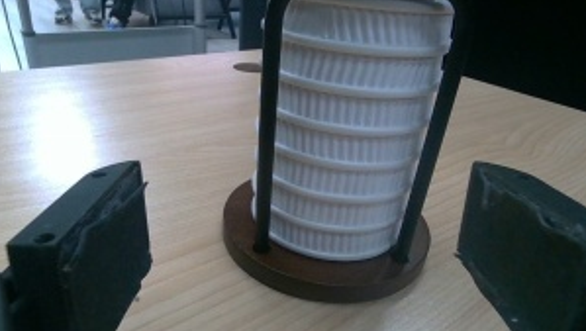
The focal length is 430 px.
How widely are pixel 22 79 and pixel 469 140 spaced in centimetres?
42.5

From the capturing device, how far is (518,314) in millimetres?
86

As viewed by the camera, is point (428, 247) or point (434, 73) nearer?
point (434, 73)

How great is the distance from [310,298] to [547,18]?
2.077 ft

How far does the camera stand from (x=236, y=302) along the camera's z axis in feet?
0.581

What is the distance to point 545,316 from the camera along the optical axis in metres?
0.078

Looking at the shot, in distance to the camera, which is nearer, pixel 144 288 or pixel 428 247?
pixel 144 288

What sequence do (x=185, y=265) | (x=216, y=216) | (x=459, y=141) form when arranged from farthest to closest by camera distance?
(x=459, y=141) → (x=216, y=216) → (x=185, y=265)

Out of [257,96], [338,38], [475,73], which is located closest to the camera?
[338,38]

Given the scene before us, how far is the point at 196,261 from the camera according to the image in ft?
0.649

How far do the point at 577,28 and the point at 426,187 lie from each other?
582 mm

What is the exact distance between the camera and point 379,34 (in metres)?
0.151

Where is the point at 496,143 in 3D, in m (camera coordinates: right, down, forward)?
(0.173, -0.018, 0.368)

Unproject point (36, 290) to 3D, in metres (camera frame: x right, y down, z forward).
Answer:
(-0.043, 0.021, 0.068)

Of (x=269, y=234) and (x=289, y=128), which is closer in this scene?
(x=289, y=128)

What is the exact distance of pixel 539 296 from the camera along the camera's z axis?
8.0 centimetres

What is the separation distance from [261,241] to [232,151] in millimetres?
130

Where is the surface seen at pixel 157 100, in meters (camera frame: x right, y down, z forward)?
(-0.125, -0.059, 0.393)

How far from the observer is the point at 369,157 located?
0.170m

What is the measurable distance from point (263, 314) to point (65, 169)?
0.171 metres

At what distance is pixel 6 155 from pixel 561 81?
26.99 inches

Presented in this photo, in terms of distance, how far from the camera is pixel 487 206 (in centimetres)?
9.6

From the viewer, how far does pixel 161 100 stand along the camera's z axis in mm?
393
